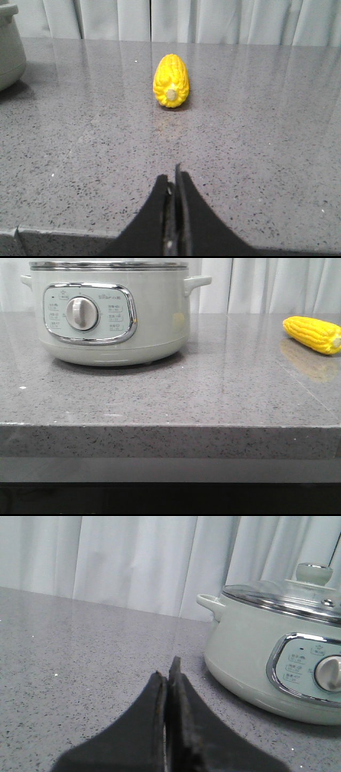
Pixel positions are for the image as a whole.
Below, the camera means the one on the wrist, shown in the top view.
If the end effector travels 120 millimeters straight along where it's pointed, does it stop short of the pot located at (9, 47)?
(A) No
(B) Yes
(B)

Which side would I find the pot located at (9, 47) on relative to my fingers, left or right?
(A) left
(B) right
(A)

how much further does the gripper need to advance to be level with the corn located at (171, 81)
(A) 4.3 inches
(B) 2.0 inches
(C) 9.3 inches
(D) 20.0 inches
(C)

